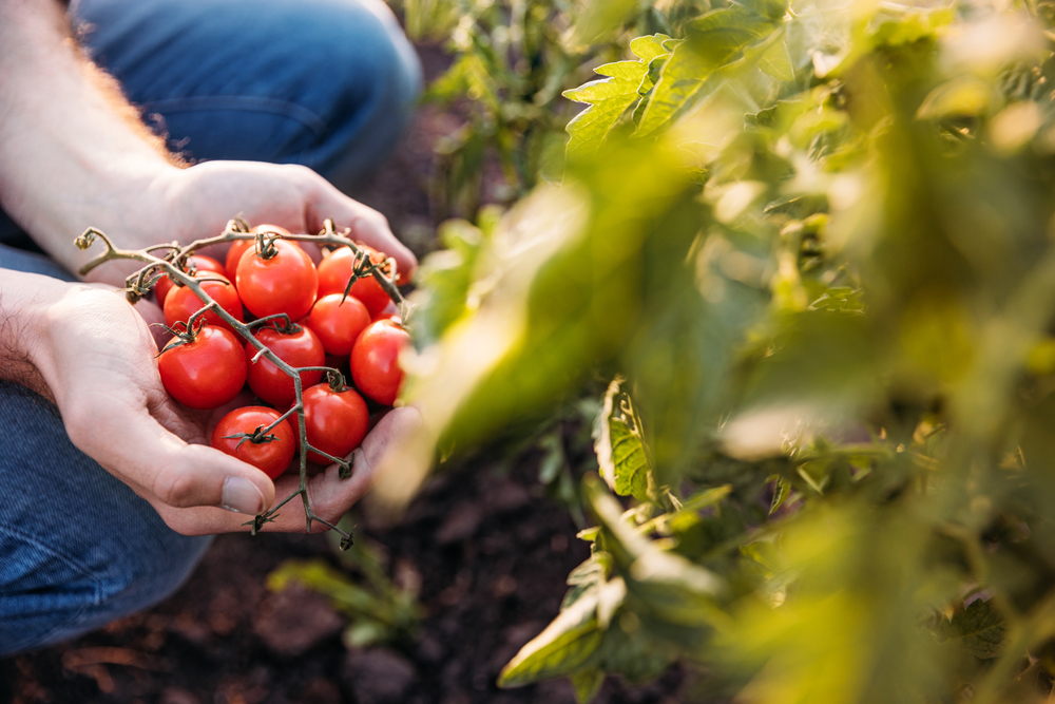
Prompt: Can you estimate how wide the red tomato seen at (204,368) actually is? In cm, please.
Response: 3.2 centimetres

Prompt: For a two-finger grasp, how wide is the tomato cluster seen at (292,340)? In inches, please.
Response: 4.1 inches

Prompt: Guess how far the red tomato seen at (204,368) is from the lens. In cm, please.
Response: 27.7 centimetres

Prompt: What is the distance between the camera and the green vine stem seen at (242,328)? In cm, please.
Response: 28.1 centimetres

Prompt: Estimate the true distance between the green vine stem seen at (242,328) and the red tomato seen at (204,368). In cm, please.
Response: 2.0 centimetres

